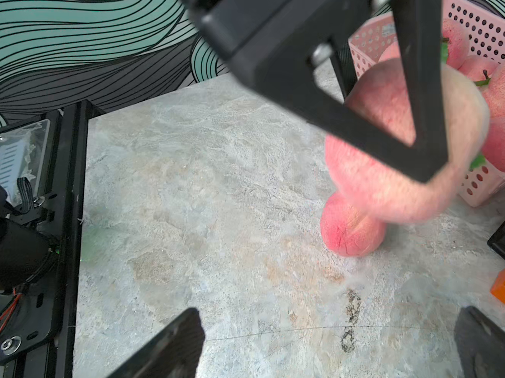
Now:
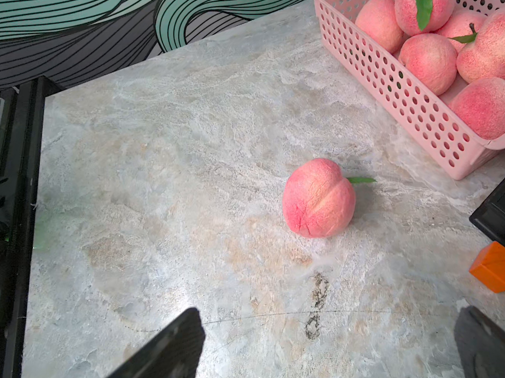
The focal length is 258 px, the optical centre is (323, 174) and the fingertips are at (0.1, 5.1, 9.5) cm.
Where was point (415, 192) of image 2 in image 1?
[437, 217]
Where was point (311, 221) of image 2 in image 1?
[349, 241]
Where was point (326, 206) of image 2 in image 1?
[364, 227]
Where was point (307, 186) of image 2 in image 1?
[347, 209]
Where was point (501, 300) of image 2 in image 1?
out of view
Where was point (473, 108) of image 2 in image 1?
[489, 143]
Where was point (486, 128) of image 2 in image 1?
[501, 162]
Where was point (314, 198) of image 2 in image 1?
[353, 220]
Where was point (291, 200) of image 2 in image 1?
[332, 221]
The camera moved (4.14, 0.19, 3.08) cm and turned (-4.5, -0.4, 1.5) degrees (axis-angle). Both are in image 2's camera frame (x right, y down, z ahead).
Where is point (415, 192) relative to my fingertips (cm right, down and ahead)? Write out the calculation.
Same point in image 1: (437, 217)
Lens distortion: small
With the camera's turn undone = (437, 217) rotated by (4.5, 0.4, -1.5) degrees = (439, 194)
Shift in x = 439 - 415 = 24 px
Pixels from centre = 439 - 323 = 116 px
Depth = (focal length * move right - pixels from centre * move ahead) / shift = (258 * 4.14 - 116 * 3.08) / 24 = (1068.12 - 357.28) / 24 = 710.84 / 24 = 29.6 cm
Right of the camera ≈ 10.6 cm
Down from the camera ≈ 1.9 cm
Offset = (right, down, depth) - fingertips = (10.6, 1.9, 29.6) - (0.1, 5.1, 9.5) = (10.5, -3.2, 20.1) cm
Is that point where the fingertips would close? no
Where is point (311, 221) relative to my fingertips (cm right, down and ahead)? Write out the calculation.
Same point in image 1: (349, 241)
Lens distortion: small
With the camera's turn undone = (349, 241) rotated by (4.5, 0.4, -1.5) degrees = (352, 219)
Shift in x = 352 - 311 = 41 px
Pixels from centre = 352 - 323 = 29 px
Depth = (focal length * move right - pixels from centre * move ahead) / shift = (258 * 4.14 - 29 * 3.08) / 41 = (1068.12 - 89.32) / 41 = 978.8 / 41 = 23.9 cm
Right of the camera ≈ -1.1 cm
Down from the camera ≈ 4.1 cm
Offset = (right, down, depth) - fingertips = (-1.1, 4.1, 23.9) - (0.1, 5.1, 9.5) = (-1.2, -1.0, 14.4) cm
Is that point where the fingertips would close? no
